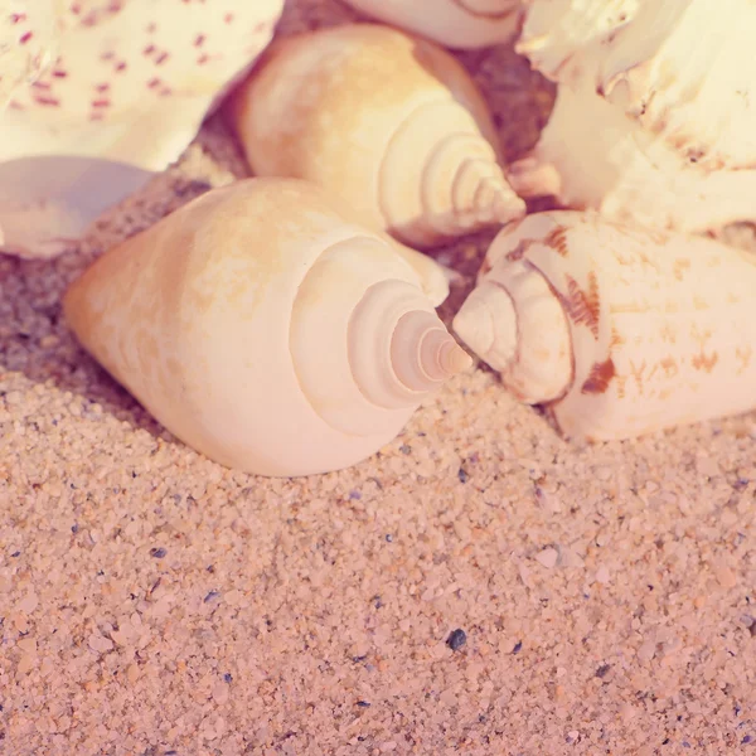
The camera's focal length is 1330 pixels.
The width across the seashell at (269,326) works out to 3.2 centimetres.
